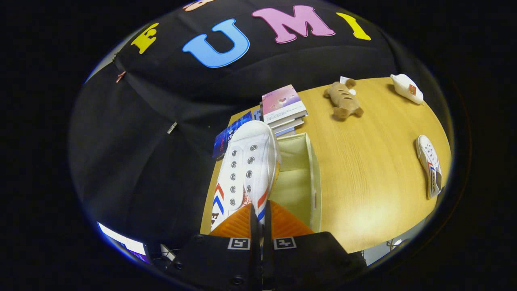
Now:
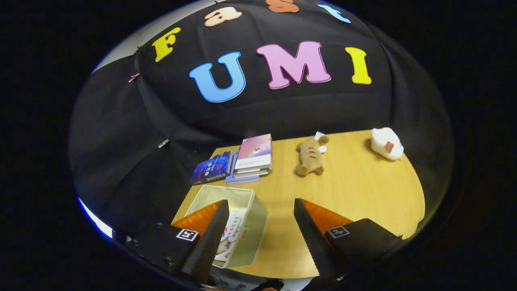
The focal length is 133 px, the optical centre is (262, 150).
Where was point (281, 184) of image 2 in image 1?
[322, 133]
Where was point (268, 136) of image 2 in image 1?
[289, 86]
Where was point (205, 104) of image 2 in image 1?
[208, 73]
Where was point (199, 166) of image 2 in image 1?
[218, 138]
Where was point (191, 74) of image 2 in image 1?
[185, 49]
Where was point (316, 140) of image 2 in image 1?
[343, 84]
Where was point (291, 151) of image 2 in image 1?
[319, 99]
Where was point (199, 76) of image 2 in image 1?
[194, 48]
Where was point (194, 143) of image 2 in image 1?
[206, 118]
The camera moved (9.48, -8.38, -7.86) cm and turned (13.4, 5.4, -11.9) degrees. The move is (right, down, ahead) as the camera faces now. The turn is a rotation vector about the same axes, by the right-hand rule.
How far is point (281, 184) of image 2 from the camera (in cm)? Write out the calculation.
Match in image 1: (322, 133)
Lens distortion: too large to triangulate
Depth: about 53.3 cm
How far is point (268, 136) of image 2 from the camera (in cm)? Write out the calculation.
Match in image 1: (289, 86)
Lens distortion: too large to triangulate
Depth: about 71.1 cm
